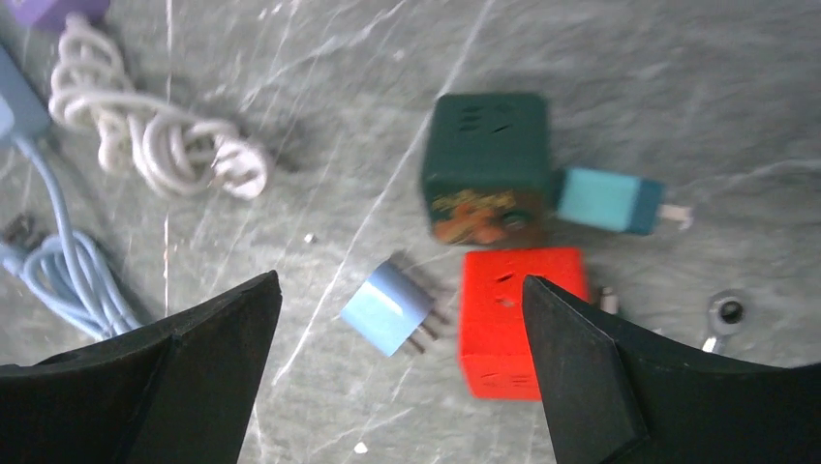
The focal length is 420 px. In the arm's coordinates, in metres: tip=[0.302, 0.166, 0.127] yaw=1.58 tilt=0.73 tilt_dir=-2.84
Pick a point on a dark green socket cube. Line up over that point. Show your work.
Dark green socket cube: pixel (486, 169)
Going straight down, the gripper lands at: (442, 243)
Gap right in the image ≈ 0.024 m
Gap up in the image ≈ 0.039 m
Image right, in the arm's axes = (cos(yaw), sin(yaw)) = (cos(1.58), sin(1.58)) = (-0.009, 1.000)
Image up, in the arm's axes = (-sin(yaw), cos(yaw)) = (-1.000, -0.009)
Move = gap right × image right + gap up × image up = 0.024 × (-0.009, 1.000) + 0.039 × (-1.000, -0.009) = (-0.039, 0.024) m
Goal = tip + move = (0.302, 0.166) + (-0.039, 0.024) = (0.263, 0.190) m
Length of the move = √((-0.039)² + 0.024²) = 0.046 m
Already lined up (within 0.02 m)? 0.046 ≥ 0.02, so no
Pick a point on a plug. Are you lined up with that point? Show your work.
Plug: pixel (608, 200)
Going straight down, the gripper lands at: (442, 243)
Gap right in the image ≈ 0.079 m
Gap up in the image ≈ 0.023 m
Image right, in the arm's axes = (cos(yaw), sin(yaw)) = (cos(1.58), sin(1.58)) = (-0.009, 1.000)
Image up, in the arm's axes = (-sin(yaw), cos(yaw)) = (-1.000, -0.009)
Move = gap right × image right + gap up × image up = 0.079 × (-0.009, 1.000) + 0.023 × (-1.000, -0.009) = (-0.024, 0.079) m
Goal = tip + move = (0.302, 0.166) + (-0.024, 0.079) = (0.278, 0.245) m
Length of the move = √((-0.024)² + 0.079²) = 0.083 m
Lined up (within 0.02 m)? 0.083 ≥ 0.02, so no
